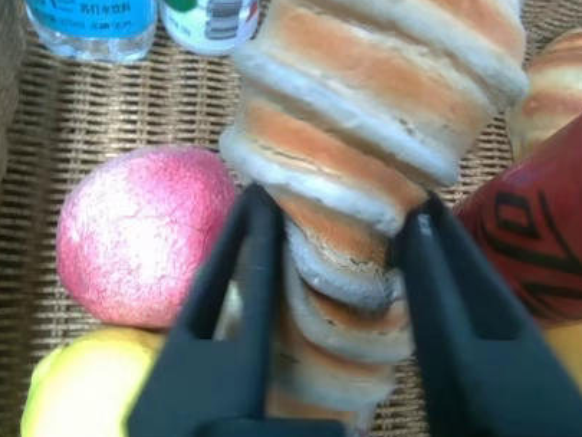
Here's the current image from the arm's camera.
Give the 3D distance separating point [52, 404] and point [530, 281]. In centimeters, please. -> approx 15 centimeters
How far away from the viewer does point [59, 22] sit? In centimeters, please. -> Point [59, 22] sits about 21 centimeters away.
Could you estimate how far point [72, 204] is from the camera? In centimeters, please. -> About 16 centimeters.
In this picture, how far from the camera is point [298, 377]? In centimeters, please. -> Depth: 11 centimeters.
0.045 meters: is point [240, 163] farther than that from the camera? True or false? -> true
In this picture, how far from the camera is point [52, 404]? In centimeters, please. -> 15 centimeters.
